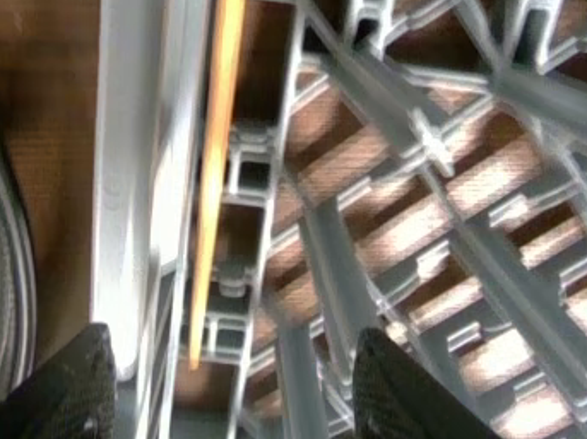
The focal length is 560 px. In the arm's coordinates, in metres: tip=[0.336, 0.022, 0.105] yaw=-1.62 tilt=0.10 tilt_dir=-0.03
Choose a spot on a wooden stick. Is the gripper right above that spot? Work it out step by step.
Wooden stick: at (219, 120)
Where the gripper would land: (226, 175)
Gap right in the image: about -0.002 m
Gap up in the image: about 0.018 m
Image right, in the arm's axes = (cos(yaw), sin(yaw)) = (cos(-1.62), sin(-1.62)) = (-0.049, -0.999)
Image up, in the arm's axes = (-sin(yaw), cos(yaw)) = (0.999, -0.049)
Move = gap right * image right + gap up * image up = -0.002 * (-0.049, -0.999) + 0.018 * (0.999, -0.049) = (0.018, 0.001) m
Target = tip + move = (0.336, 0.022) + (0.018, 0.001) = (0.354, 0.023) m
Length of the move = sqrt(0.018^2 + 0.001^2) = 0.018 m
Lined up (within 0.02 m)? 0.018 < 0.02, so yes
